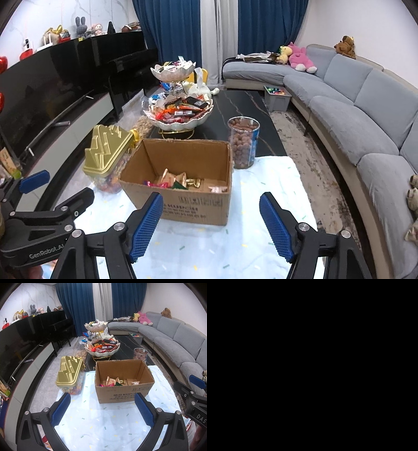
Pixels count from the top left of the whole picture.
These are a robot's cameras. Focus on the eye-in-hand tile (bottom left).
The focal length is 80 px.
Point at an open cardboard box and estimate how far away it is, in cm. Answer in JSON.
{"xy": [122, 392], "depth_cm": 29.2}
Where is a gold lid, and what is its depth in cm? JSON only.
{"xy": [69, 372], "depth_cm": 37.0}
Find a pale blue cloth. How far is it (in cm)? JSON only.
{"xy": [103, 422], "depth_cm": 29.8}
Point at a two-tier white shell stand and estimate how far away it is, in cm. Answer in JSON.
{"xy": [102, 347], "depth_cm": 55.6}
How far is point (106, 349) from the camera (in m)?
0.550
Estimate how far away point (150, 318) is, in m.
1.678
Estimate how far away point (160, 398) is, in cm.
33.5
